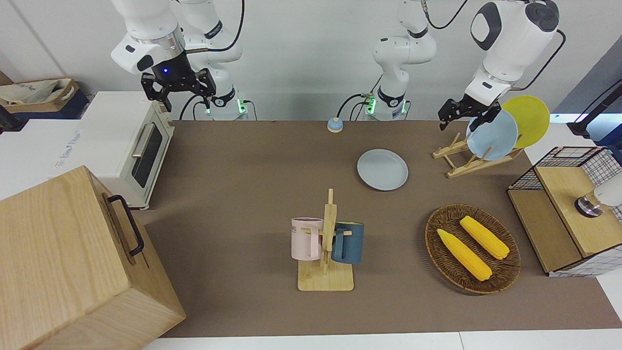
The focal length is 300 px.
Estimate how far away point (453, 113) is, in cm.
81.3
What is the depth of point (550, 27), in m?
0.57
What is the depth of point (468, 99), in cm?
75.4
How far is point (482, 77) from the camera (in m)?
0.68
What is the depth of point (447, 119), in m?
0.82
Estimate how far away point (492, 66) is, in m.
0.66
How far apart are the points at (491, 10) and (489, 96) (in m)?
0.18
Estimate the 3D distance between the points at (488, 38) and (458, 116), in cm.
20.5
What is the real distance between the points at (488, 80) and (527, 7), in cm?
14.9
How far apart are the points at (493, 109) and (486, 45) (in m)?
0.20
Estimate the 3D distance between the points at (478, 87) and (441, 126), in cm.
18.2
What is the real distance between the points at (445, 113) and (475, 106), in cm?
7.3
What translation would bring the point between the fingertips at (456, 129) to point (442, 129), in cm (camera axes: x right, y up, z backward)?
-4.6, -0.4, 1.8
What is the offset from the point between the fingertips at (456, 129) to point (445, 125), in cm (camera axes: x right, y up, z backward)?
-4.4, 0.5, 3.1
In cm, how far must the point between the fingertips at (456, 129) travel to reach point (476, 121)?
5.6
